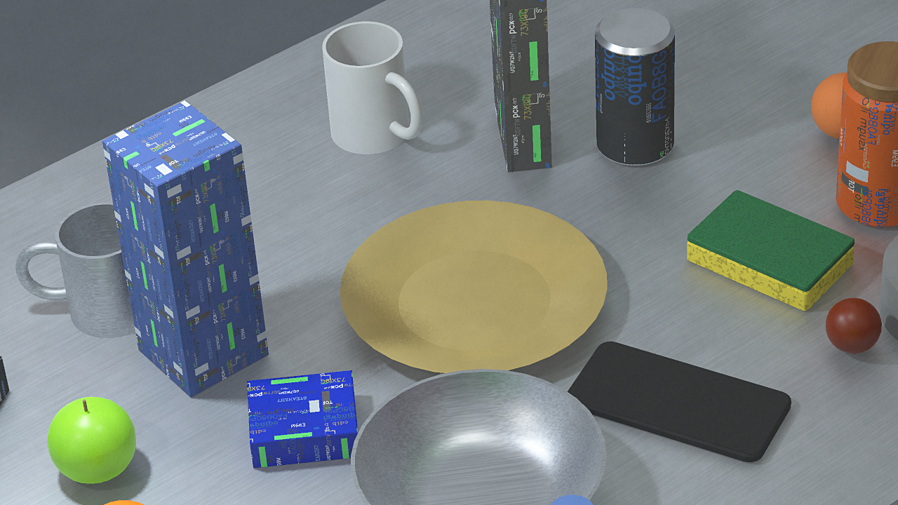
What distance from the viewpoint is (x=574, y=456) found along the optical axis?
184.0cm

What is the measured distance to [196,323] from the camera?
1.90 meters

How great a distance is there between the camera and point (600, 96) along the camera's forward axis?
2102 millimetres

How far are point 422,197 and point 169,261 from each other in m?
0.33

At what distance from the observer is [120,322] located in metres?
1.99

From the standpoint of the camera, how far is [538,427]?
1869 millimetres

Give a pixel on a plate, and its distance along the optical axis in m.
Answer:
(473, 287), 2.016 m

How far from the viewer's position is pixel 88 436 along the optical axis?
6.012ft

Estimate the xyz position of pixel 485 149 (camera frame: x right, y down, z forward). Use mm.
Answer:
(32, -88, 2160)

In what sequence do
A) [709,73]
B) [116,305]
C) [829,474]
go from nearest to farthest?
[829,474] → [116,305] → [709,73]

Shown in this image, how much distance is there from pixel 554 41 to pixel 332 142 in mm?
240

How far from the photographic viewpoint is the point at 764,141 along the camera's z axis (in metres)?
2.15

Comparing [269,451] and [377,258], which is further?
[377,258]

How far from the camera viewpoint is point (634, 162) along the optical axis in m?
2.12

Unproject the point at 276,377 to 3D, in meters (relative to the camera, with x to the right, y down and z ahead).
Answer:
(-0.133, 0.097, 1.951)

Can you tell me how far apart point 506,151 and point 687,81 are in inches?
7.98

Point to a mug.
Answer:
(368, 88)

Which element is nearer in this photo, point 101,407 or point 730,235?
point 101,407

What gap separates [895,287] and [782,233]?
12.3 cm
